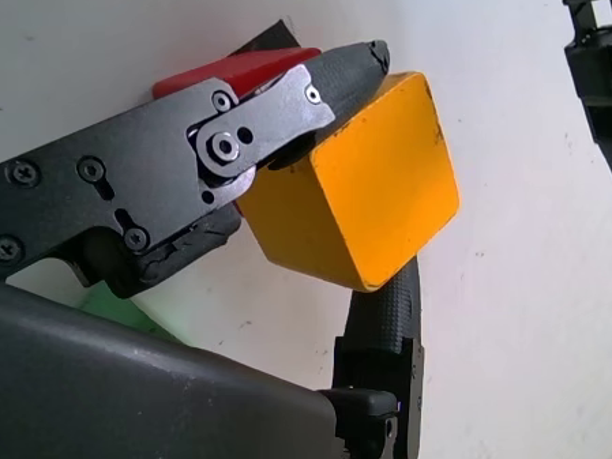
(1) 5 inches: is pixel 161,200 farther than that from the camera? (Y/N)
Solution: N.
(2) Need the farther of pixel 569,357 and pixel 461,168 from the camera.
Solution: pixel 569,357
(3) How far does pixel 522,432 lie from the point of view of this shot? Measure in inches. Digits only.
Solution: 17.6
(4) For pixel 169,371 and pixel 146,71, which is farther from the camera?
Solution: pixel 146,71
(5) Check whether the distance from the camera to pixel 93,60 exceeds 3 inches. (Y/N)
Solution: Y.
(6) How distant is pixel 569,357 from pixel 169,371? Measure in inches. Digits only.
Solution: 18.5
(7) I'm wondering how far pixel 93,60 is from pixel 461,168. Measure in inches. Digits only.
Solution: 8.1
